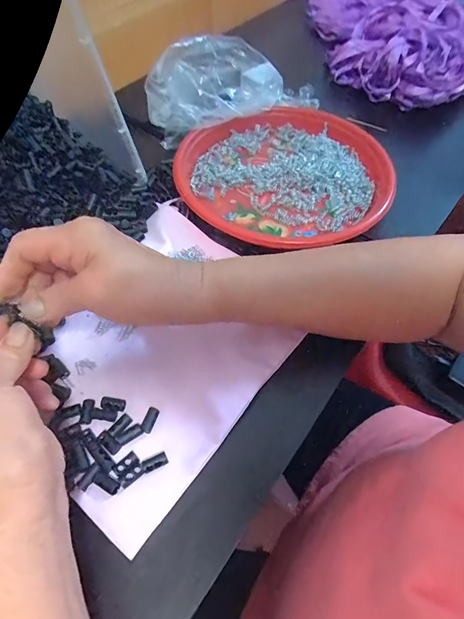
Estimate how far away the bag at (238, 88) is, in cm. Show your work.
Opposite edges: (159, 130), (311, 86)
Real size: about 19.8 cm
Apparent size = sqrt((311 - 159)^2 + (130 - 86)^2) = 158 px
Focal length: about 370 px
Distance from the camera = focal length * real size / apparent size = 370 * 19.8 / 158 = 46.4 cm
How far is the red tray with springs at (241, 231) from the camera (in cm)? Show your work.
Opposite edges: (176, 188), (394, 166)
Real size: about 24.9 cm
Apparent size = sqrt((394 - 176)^2 + (188 - 166)^2) = 219 px
Distance from the camera = focal length * real size / apparent size = 370 * 24.9 / 219 = 42.1 cm
